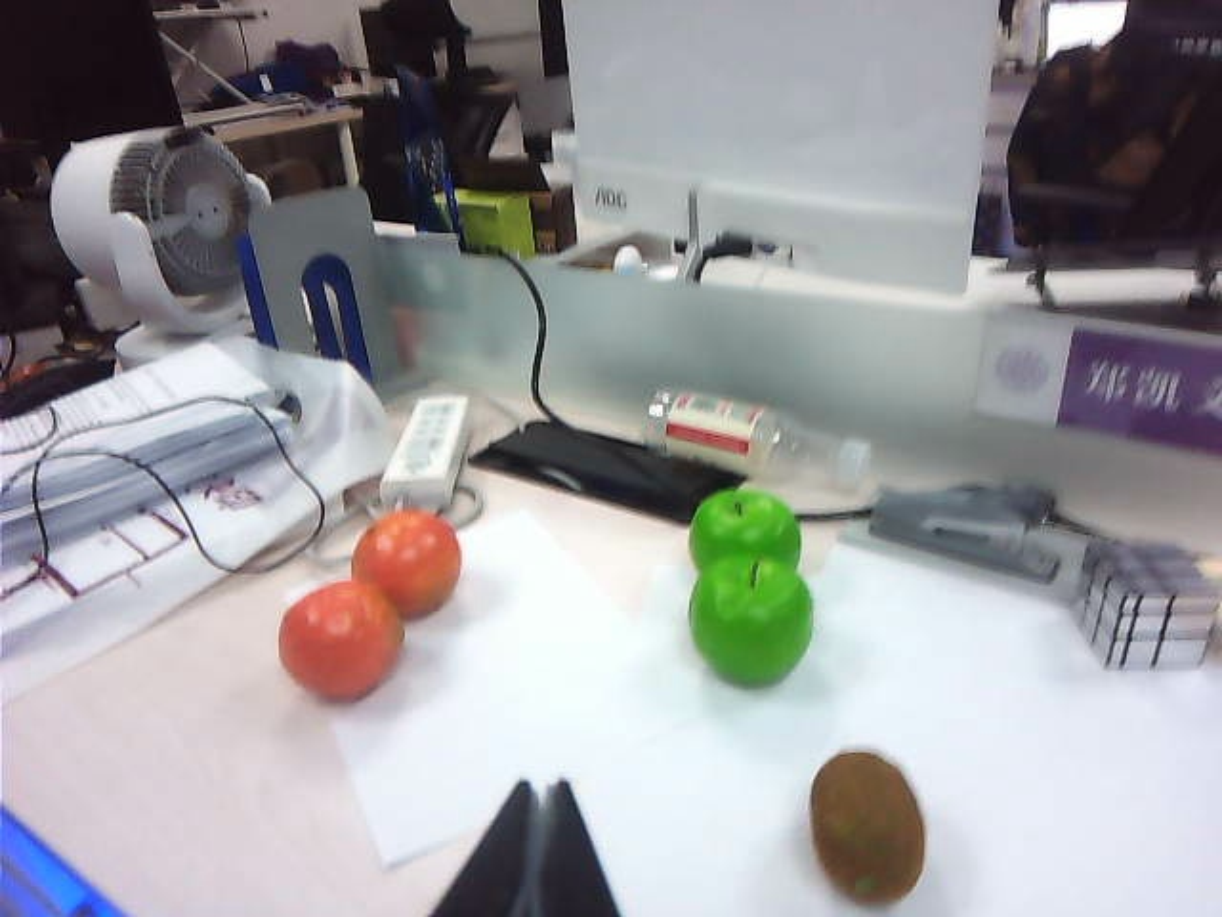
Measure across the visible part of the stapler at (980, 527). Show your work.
Actual size ≈ 6.0 cm
Endpoints: (970, 563), (992, 486)
Size in pixels = √((992 − 970)² + (563 − 486)²) = 80 px
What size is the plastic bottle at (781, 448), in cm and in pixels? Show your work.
Actual size ≈ 20.4 cm
Endpoints: (649, 412), (866, 471)
Size in pixels = √((866 − 649)² + (471 − 412)²) = 225 px
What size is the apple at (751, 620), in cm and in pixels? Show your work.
Actual size ≈ 7.9 cm
Endpoints: (751, 558), (751, 684)
Size in pixels = 684 − 558 = 126 px
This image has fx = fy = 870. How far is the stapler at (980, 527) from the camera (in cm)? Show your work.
Distance = focal length × actual size / size in pixels = 870 × 6.0 / 80 = 65.2 cm
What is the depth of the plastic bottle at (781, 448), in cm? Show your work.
Distance = focal length × actual size / size in pixels = 870 × 20.4 / 225 = 78.9 cm
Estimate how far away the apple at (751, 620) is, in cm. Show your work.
Distance = focal length × actual size / size in pixels = 870 × 7.9 / 126 = 54.5 cm
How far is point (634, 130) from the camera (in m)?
1.008
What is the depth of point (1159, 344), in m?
0.599
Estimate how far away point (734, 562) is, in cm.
56.7
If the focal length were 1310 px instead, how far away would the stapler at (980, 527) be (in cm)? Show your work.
Distance = focal length × actual size / size in pixels = 1310 × 6.0 / 80 = 98.2 cm
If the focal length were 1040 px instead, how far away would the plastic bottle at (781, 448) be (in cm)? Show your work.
Distance = focal length × actual size / size in pixels = 1040 × 20.4 / 225 = 94.3 cm
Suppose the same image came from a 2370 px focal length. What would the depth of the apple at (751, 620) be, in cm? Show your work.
Distance = focal length × actual size / size in pixels = 2370 × 7.9 / 126 = 148.6 cm
